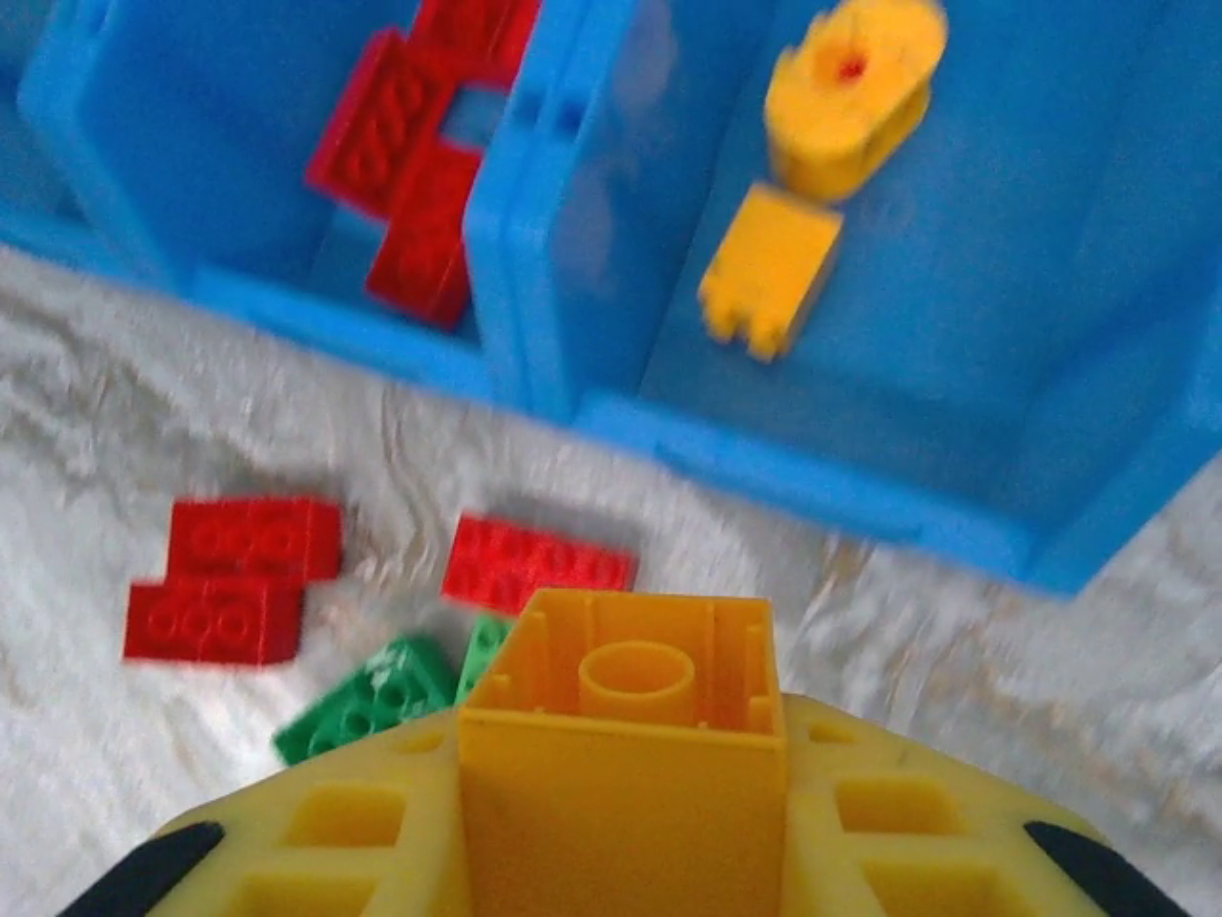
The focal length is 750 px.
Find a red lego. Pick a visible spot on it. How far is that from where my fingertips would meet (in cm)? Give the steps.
Where the fingertips would meet: pixel (622, 741), depth ≈ 9.3 cm
Red lego: pixel (239, 621), depth ≈ 27.8 cm
Ahead = object depth − fingertip depth = 27.8 − 9.3 = 18.5 cm
Right of the fingertips ≈ -14.2 cm
Down from the fingertips ≈ 2.6 cm
Straight-line distance = √(ahead² + right² + down²) = √(18.5² + (-14.2)² + 2.6²) = 23.5 cm
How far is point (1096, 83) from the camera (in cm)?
24.9
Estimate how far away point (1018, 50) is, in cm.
25.7
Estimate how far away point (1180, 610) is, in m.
0.224
